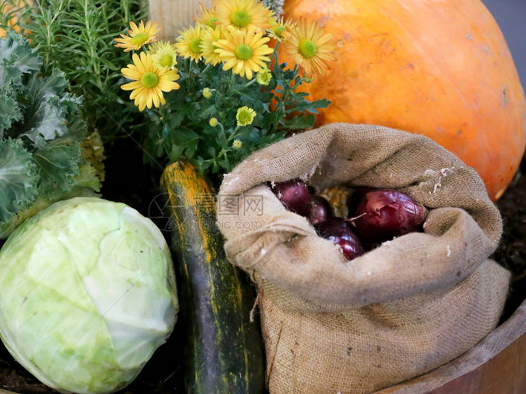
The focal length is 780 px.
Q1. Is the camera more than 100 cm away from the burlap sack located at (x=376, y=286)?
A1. No.

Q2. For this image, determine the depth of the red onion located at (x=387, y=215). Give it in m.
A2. That's 0.763 m.

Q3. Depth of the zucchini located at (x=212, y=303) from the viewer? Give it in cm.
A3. Looks like 78.2 cm.

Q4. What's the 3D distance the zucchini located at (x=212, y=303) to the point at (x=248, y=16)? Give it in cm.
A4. About 28.3 cm apart.

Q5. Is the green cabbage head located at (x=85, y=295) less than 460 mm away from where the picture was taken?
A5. No.

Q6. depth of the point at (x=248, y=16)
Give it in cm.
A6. It's about 74.4 cm away.

